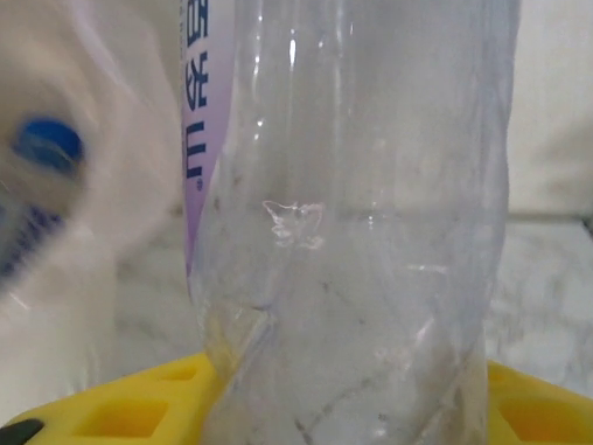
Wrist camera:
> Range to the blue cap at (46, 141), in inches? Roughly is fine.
10 in
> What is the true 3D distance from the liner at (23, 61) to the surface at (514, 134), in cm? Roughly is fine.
52 cm
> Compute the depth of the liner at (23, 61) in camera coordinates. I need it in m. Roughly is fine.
0.26 m
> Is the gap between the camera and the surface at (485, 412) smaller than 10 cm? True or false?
true
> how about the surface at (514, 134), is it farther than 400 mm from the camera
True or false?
true
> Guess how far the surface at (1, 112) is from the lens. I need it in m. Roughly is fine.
0.29 m
